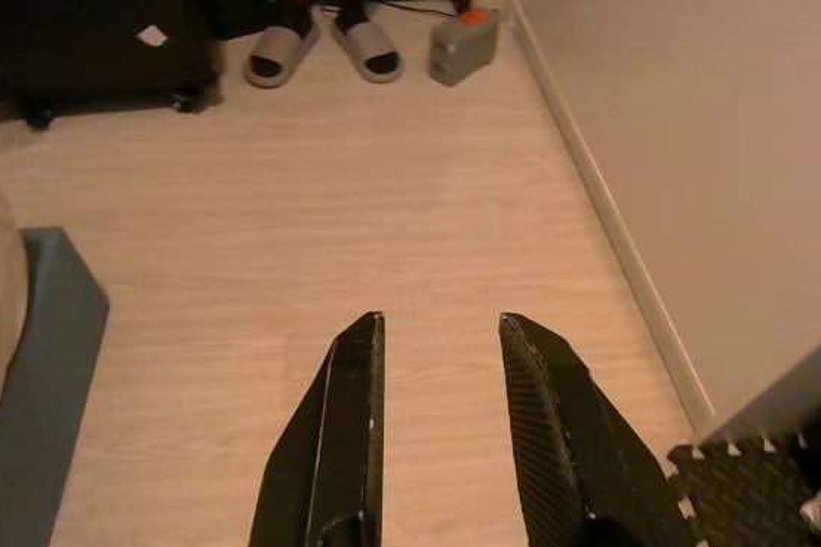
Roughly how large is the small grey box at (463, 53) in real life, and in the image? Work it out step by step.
True size ~ 14.3 cm
Edge pixels: (461, 79), (467, 12)
Apparent size = sqrt((467 - 461)**2 + (79 - 12)**2) = 67 px
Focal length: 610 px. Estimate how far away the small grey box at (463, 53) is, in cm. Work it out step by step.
Distance = focal length * true size / apparent size = 610 * 14.3 / 67 = 130.2 cm
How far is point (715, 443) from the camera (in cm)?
85.7
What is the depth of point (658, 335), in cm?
95.4
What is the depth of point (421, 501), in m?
0.811
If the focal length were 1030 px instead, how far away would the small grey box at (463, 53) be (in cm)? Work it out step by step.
Distance = focal length * true size / apparent size = 1030 * 14.3 / 67 = 219.8 cm
